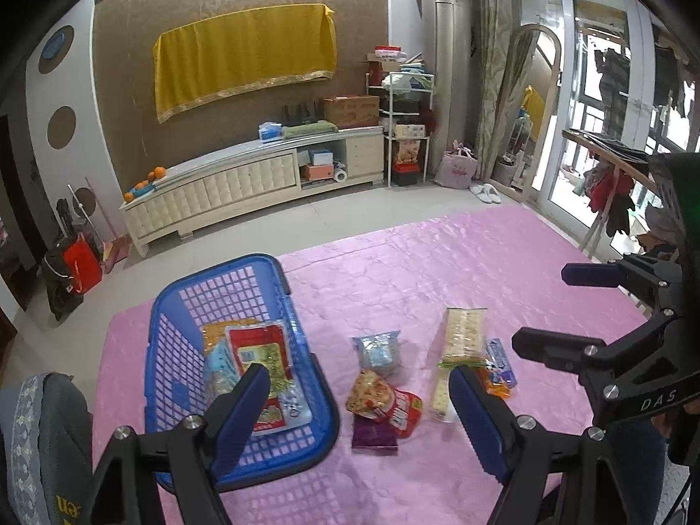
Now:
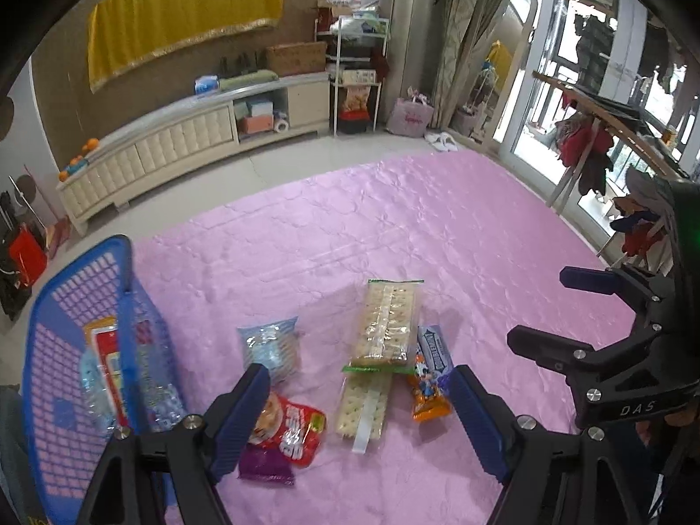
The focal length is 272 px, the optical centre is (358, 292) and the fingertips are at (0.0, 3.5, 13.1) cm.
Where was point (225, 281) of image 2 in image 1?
[335, 303]
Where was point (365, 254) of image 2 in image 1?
[442, 290]
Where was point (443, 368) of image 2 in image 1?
[503, 367]
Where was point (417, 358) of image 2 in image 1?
[486, 358]
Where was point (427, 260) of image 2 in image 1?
[487, 294]
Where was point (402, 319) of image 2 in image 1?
[475, 333]
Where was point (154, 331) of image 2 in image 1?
[285, 334]
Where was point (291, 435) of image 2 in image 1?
[400, 411]
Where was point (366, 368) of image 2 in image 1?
[453, 364]
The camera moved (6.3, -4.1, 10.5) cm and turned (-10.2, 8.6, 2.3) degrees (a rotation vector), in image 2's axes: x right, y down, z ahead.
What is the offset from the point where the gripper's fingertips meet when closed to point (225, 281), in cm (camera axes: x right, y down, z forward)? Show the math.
In image 1: (335, 303)
Lens distortion: too large to triangulate
Depth by eye ≈ 30.6 cm
Right of the camera ≈ -16.3 cm
Down from the camera ≈ -1.4 cm
From the fingertips = (right, down, depth) − fingertips = (-16.3, -1.4, 30.6) − (0.0, 3.5, 13.1) = (-16.3, -4.9, 17.5) cm
Between the fingers? no
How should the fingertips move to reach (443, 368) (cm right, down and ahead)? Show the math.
In image 1: (503, 367)
Lens distortion: too large to triangulate
Depth by eye ≈ 24.6 cm
Right of the camera ≈ 8.2 cm
Down from the camera ≈ 7.3 cm
From the fingertips = (right, down, depth) − fingertips = (8.2, 7.3, 24.6) − (0.0, 3.5, 13.1) = (8.2, 3.8, 11.5) cm
Between the fingers? no
